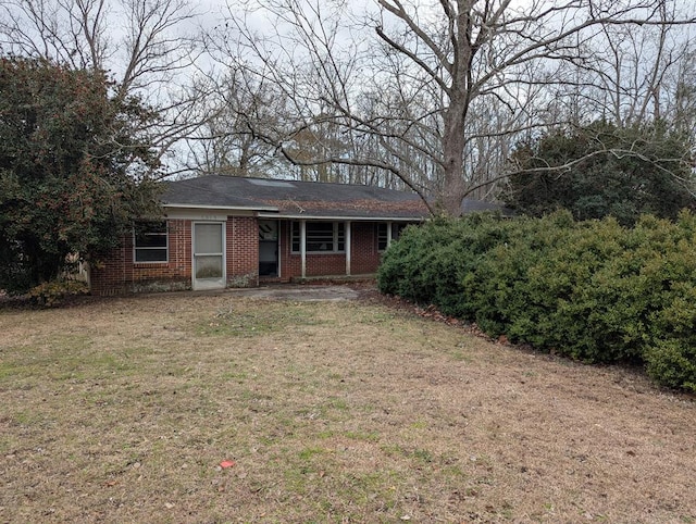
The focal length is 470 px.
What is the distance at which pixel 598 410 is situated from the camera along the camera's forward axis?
4277 mm

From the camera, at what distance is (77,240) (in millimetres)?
9445

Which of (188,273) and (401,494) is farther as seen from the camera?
(188,273)

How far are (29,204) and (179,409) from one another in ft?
23.6

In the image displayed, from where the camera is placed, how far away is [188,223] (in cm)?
1265

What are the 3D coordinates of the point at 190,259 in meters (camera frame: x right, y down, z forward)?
(-4.26, -0.07, 12.77)

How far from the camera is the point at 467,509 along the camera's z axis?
265 centimetres

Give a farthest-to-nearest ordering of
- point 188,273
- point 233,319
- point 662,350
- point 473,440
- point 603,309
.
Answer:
point 188,273
point 233,319
point 603,309
point 662,350
point 473,440

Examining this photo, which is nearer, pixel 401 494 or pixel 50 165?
pixel 401 494

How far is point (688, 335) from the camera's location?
466 centimetres

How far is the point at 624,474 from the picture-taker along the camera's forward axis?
3.06 metres

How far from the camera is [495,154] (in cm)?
2798

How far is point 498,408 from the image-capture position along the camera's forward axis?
4.25 metres

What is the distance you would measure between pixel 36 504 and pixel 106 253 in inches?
363

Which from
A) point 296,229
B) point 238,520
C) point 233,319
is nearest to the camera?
point 238,520

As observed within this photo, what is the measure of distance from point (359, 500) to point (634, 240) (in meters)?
5.14

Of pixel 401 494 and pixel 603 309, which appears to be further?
pixel 603 309

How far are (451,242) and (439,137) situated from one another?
5.51 meters

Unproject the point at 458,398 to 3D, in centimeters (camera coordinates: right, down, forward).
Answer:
(106, 130, 450)

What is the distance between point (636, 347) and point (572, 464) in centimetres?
288

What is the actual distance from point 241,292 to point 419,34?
8.53 m

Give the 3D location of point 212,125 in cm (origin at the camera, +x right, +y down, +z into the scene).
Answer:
(-658, -664, 2289)

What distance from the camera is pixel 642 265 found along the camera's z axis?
18.0ft
